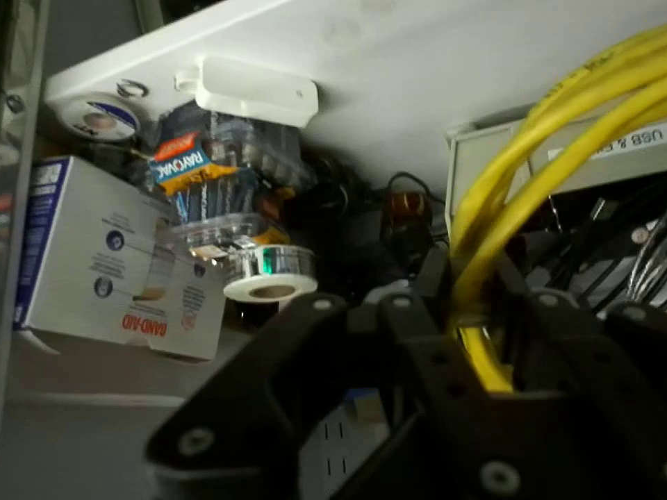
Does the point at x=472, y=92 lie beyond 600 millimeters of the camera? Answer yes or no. No
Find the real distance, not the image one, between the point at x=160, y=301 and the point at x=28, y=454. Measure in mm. 113
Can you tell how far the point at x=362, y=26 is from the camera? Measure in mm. 280
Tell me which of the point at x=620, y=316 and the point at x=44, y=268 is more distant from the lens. point at x=44, y=268
